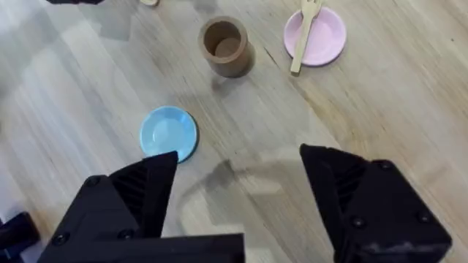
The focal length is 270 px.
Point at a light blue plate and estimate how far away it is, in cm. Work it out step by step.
Pixel: (168, 131)
Opposite edges: (141, 127), (197, 138)
Size in the image = √((197 − 141)² + (138 − 127)²) = 57 px
Physical size ≈ 8.0 cm
Depth = focal length × physical size / size in the image = 270 × 8.0 / 57 = 37.9 cm
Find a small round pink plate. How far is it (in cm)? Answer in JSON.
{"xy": [327, 36], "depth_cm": 34.9}
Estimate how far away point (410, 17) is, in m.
0.344
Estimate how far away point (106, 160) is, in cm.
37.4
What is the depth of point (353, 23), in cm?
35.2
